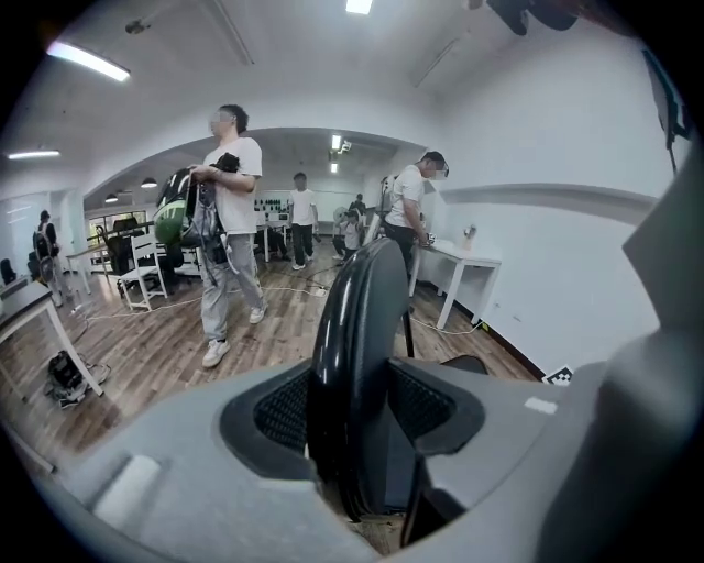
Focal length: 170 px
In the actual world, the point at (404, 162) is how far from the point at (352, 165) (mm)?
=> It comes to 2385 millimeters.
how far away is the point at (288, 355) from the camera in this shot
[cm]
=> 114.5 centimeters from the camera.
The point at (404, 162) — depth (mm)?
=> 3420 millimeters.
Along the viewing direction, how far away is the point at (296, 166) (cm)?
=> 501.4 centimeters.
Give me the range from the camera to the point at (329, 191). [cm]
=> Roughly 549.0 centimeters from the viewpoint.
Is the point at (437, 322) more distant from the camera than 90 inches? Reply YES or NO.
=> NO.
